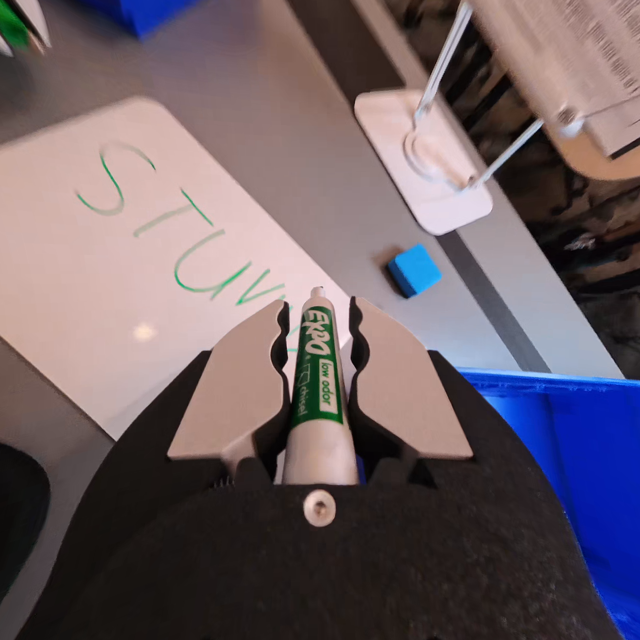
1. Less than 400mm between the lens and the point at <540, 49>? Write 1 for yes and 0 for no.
1
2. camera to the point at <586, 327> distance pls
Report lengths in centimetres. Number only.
42.6
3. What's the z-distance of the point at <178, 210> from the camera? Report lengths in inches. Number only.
10.2
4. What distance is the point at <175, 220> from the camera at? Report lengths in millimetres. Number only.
255
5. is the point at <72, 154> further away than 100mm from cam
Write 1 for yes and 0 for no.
1
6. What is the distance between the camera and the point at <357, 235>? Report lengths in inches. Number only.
12.7
